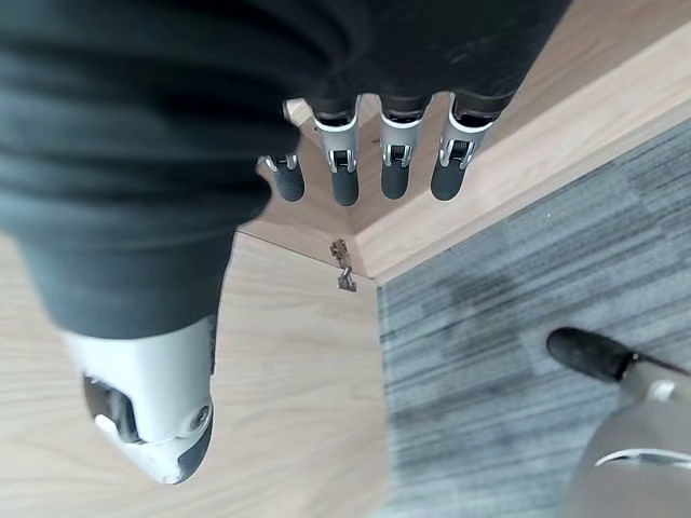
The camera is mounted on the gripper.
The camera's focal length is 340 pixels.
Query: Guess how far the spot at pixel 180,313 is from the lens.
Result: 2.2 inches.
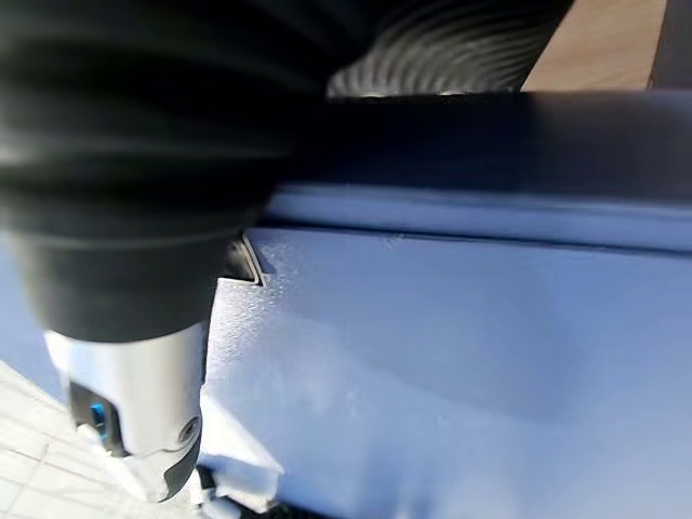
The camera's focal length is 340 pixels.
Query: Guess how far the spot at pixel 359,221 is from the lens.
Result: 2.9 inches.
